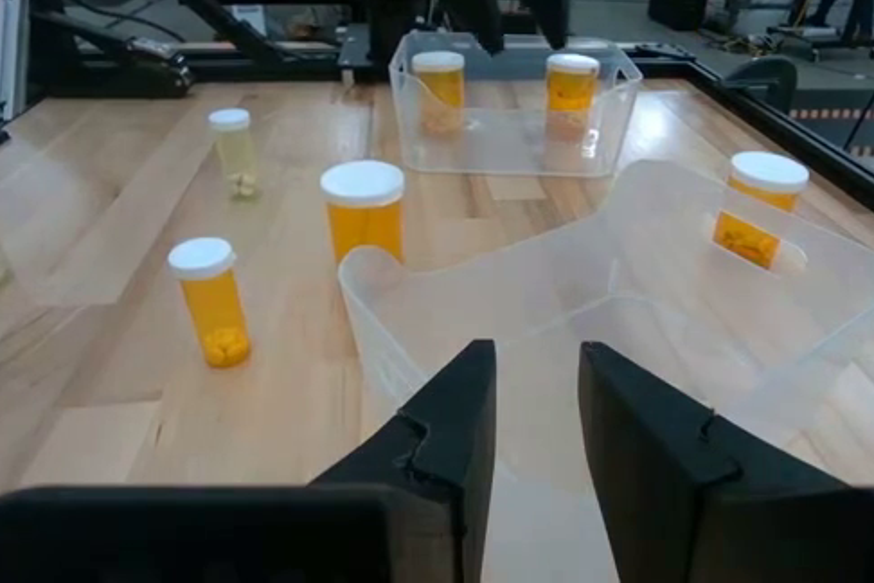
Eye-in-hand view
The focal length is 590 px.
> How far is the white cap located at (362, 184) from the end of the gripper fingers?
Around 9.0 in, I'd say.
